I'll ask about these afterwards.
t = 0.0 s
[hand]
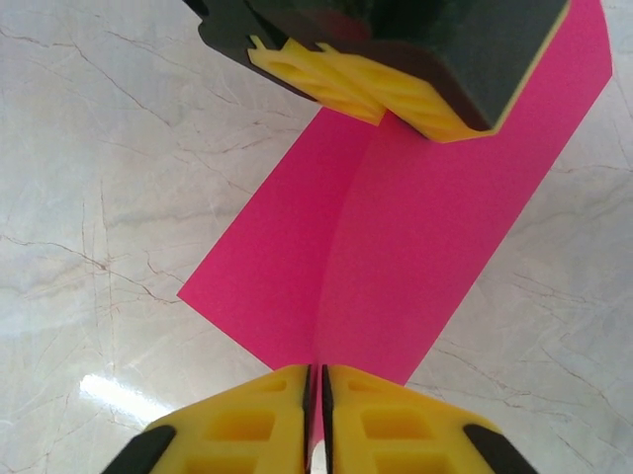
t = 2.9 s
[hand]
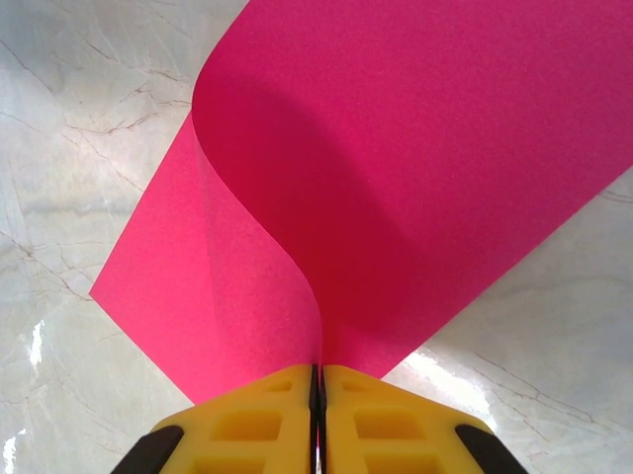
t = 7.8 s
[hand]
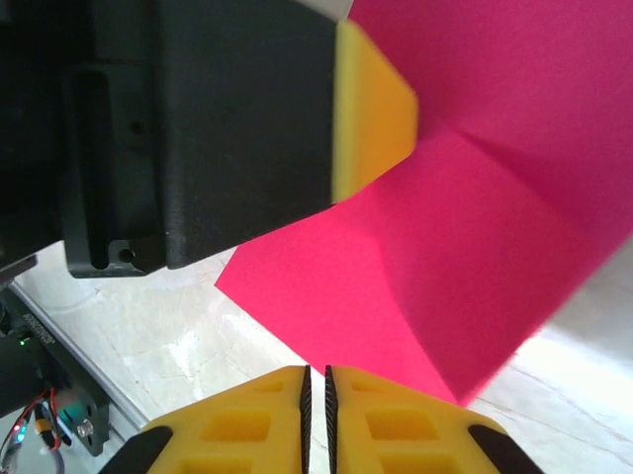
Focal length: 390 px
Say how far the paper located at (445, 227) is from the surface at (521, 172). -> It comes to 25mm.
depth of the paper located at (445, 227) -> It's roughly 116mm from the lens.
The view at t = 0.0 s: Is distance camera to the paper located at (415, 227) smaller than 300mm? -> yes
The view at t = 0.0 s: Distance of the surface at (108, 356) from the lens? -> The camera is 157mm from the surface at (108, 356).
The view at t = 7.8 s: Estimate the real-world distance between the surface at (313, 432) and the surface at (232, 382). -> ~50mm
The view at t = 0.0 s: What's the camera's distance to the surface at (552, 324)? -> Approximately 157mm.
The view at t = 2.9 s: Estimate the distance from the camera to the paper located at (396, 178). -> 98mm or so.
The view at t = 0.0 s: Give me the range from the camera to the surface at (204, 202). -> Its depth is about 166mm.
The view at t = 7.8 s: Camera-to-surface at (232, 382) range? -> Maybe 197mm.
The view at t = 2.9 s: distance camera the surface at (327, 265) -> 110mm or so.
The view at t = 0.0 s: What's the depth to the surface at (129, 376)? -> The surface at (129, 376) sits about 156mm away.
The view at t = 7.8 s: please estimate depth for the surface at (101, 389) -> 298mm from the camera.
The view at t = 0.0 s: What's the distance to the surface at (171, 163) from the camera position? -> Somewhere near 168mm.
